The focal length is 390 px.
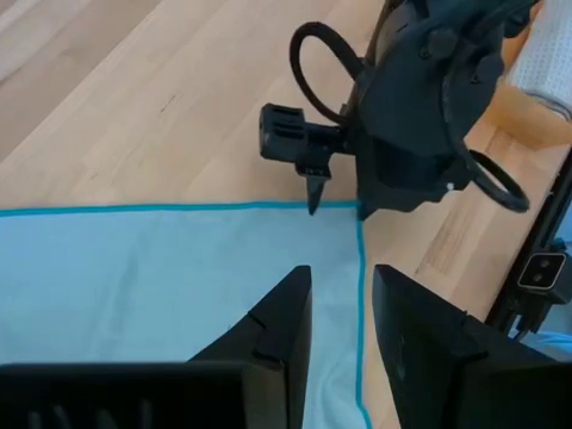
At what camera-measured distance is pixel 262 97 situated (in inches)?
15.73

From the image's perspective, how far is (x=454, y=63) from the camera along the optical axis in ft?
0.623

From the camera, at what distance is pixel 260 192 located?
1.251ft

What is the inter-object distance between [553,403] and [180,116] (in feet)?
1.263

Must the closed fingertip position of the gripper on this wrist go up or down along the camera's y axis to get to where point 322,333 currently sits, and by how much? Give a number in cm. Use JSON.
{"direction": "down", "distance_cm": 9.3}

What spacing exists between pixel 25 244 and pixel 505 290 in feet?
1.544

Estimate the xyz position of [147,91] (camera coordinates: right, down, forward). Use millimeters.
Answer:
(-134, -119, 379)

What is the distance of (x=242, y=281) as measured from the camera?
363mm

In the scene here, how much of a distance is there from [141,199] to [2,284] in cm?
13.0

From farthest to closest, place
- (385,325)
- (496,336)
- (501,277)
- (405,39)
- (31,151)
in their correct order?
1. (501,277)
2. (31,151)
3. (405,39)
4. (385,325)
5. (496,336)

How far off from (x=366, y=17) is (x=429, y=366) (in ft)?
1.505

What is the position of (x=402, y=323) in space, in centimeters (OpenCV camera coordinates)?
(2.3, 2.2, 7.6)

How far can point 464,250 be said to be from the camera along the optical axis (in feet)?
1.344

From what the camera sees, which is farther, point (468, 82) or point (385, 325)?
point (468, 82)

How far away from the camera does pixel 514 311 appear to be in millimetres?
397

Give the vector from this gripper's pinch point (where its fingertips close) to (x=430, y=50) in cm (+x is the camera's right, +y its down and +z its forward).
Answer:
(5.7, -10.1, 7.8)

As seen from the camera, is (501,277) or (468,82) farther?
(501,277)

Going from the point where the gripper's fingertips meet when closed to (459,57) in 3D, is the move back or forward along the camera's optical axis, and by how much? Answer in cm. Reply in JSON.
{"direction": "forward", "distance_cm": 7.9}

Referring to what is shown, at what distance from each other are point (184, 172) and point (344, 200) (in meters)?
0.161

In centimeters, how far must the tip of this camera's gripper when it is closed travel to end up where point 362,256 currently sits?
28.7

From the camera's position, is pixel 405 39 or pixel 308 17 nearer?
pixel 405 39

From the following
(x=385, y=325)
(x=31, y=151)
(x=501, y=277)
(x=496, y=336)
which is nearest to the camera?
(x=496, y=336)

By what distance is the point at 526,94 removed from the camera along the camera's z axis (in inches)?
15.02

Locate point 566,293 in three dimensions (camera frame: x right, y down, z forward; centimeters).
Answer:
(27.4, 7.7, 36.1)

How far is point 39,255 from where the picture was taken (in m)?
0.336

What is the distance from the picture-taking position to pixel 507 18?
0.574 ft

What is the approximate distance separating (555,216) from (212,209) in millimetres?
390
